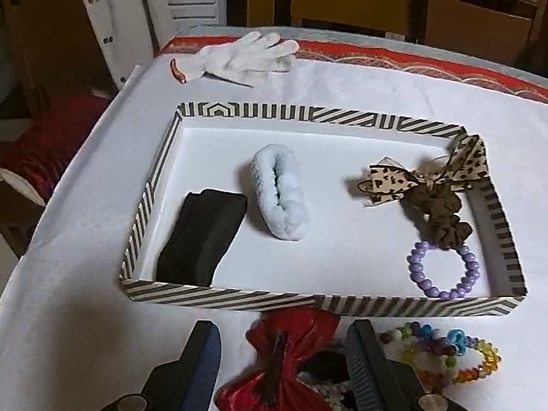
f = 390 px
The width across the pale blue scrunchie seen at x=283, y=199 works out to 4 cm.
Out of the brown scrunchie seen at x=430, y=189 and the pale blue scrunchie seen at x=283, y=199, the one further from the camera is the brown scrunchie.
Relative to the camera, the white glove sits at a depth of 53 cm.
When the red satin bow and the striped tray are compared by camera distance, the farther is the striped tray.
